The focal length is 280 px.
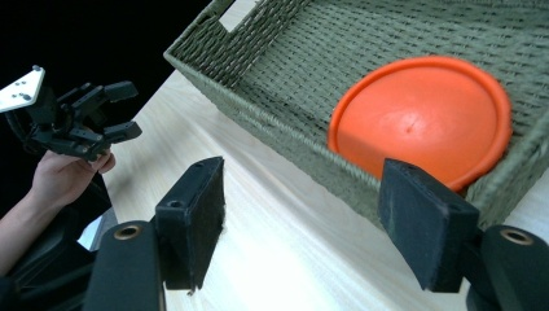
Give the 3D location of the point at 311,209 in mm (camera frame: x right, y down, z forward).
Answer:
(38, 55, 289)

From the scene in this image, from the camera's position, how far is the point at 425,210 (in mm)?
75

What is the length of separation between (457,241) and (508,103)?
0.213 m

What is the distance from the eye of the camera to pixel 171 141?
0.492 meters

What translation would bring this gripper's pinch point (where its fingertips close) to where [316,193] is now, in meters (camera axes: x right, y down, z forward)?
(0.035, 0.033, 0.182)

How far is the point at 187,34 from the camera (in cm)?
37.3

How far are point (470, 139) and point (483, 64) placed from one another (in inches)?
3.64

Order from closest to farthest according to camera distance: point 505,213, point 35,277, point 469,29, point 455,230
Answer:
point 455,230
point 505,213
point 469,29
point 35,277

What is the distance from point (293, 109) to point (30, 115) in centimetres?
32.9

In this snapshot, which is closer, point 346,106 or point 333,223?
point 333,223

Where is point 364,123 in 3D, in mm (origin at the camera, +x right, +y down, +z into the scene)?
(89, -31, 278)

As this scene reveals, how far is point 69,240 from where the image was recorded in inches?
18.39

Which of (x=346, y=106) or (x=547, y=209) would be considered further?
(x=346, y=106)

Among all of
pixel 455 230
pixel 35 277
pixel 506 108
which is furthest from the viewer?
pixel 35 277

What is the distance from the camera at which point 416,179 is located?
0.082m

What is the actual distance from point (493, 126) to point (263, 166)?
23.0 centimetres

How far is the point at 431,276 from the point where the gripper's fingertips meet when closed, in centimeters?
5.7

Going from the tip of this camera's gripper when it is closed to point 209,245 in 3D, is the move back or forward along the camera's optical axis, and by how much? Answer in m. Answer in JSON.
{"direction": "back", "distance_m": 0.029}

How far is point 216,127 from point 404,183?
15.03 inches

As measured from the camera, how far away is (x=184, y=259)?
0.233 feet

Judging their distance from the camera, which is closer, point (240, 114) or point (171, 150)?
point (240, 114)

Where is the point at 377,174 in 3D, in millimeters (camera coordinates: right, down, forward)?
(92, 17, 250)

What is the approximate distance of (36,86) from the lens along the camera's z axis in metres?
0.330

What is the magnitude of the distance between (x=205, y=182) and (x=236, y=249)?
253mm

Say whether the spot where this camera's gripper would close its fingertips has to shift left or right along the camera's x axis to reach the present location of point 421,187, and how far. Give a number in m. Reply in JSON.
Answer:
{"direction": "right", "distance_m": 0.032}

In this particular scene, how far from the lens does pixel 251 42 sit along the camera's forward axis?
1.407 feet

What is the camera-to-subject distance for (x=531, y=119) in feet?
0.726
